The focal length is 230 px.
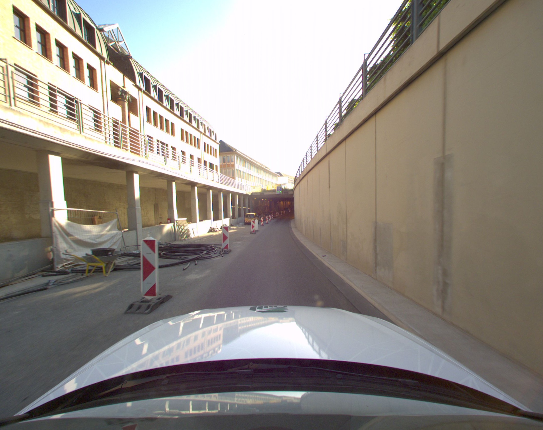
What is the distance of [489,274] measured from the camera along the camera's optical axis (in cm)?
256

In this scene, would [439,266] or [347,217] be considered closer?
[439,266]

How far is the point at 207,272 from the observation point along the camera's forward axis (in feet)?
21.2

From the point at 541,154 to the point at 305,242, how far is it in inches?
443

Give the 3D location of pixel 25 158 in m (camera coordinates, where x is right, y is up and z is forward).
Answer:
(-8.70, 1.96, 7.92)

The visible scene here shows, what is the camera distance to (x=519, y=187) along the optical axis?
88.5 inches

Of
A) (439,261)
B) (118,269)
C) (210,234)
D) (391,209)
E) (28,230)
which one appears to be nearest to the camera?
(439,261)

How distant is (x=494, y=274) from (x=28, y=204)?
1583 cm

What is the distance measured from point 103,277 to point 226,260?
371 cm

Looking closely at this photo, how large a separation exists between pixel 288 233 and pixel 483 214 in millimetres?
19023

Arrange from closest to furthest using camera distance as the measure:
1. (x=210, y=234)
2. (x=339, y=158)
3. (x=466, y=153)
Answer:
(x=466, y=153) → (x=339, y=158) → (x=210, y=234)

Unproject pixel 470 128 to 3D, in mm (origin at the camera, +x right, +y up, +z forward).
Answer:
(2327, 1002, 2783)

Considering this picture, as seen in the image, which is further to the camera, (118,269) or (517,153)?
(118,269)

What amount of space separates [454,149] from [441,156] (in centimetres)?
22

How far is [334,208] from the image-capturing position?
28.2ft

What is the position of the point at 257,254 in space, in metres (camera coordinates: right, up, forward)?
(-0.58, -1.66, 9.62)

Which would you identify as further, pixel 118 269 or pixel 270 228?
pixel 270 228

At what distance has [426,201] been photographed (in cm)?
356

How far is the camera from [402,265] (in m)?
4.22

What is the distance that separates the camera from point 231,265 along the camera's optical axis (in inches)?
294

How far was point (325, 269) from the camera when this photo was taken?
6.82 metres

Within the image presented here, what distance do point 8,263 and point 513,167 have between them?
9516mm

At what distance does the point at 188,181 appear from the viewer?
17031mm
